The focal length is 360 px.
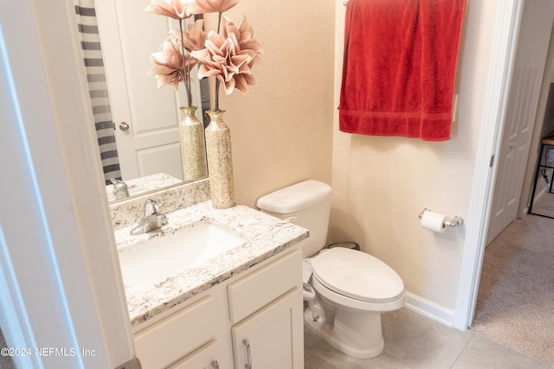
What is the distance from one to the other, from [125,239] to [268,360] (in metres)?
0.68

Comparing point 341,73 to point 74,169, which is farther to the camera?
point 341,73

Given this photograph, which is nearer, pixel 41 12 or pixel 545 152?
pixel 41 12

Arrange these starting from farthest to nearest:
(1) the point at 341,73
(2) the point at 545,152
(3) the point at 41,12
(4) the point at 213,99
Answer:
(2) the point at 545,152
(1) the point at 341,73
(4) the point at 213,99
(3) the point at 41,12

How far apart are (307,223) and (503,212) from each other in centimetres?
207

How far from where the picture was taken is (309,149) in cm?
205

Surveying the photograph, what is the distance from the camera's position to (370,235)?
224 cm

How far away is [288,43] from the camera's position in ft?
5.73

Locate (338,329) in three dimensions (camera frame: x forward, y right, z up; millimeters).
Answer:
(1873, 319, -761)

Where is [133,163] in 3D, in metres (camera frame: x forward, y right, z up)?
(1.38, -0.55, 0.08)

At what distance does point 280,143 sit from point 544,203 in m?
3.23

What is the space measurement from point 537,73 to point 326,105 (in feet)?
6.39

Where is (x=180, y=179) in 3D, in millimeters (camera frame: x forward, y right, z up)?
(1524, -411, 22)

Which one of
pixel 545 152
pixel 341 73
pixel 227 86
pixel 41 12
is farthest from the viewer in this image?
pixel 545 152

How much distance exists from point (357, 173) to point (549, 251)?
70.2 inches

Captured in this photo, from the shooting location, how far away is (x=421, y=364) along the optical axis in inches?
68.9

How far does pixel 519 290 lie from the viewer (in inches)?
89.4

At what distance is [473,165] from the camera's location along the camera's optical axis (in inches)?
68.0

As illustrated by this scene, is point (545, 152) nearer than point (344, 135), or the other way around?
point (344, 135)

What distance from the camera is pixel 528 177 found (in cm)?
321

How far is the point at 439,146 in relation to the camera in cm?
182

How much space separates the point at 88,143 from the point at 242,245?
0.87m

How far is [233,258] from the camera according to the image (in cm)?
114
